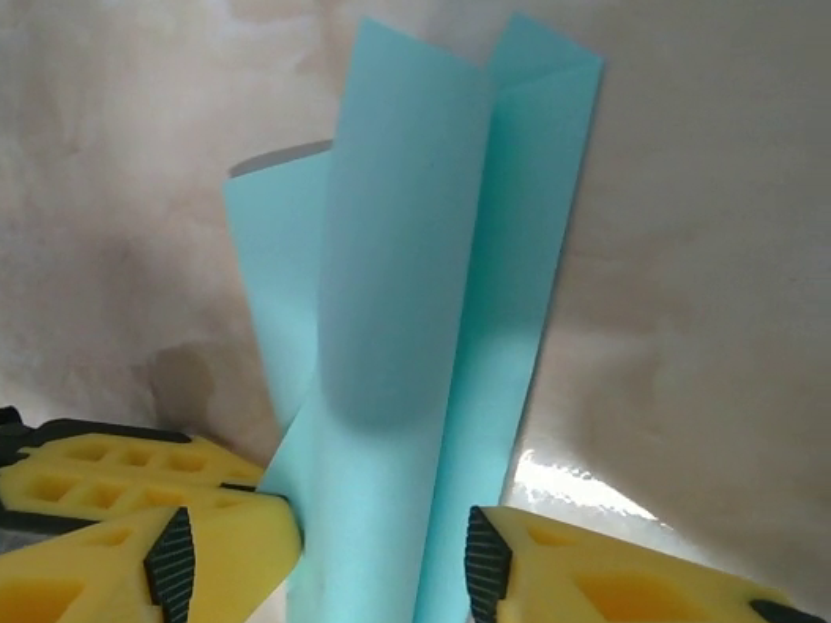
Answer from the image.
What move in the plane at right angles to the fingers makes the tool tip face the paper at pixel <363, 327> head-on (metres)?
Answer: 0.005 meters to the right, then 0.025 meters up.
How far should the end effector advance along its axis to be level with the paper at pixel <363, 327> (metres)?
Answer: 0.020 meters.
